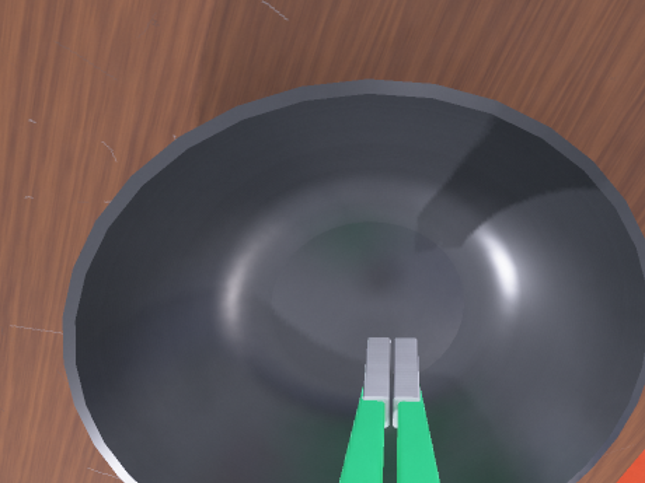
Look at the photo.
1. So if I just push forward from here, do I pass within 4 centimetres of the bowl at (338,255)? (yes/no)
yes
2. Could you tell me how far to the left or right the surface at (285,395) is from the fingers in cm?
4.2 centimetres left
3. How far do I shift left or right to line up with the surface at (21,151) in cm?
11.4 centimetres left
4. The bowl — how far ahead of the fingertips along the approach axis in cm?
approximately 2.5 centimetres
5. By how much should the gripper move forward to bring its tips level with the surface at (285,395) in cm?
approximately 1.3 centimetres
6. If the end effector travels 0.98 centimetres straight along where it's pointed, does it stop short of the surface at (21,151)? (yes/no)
yes
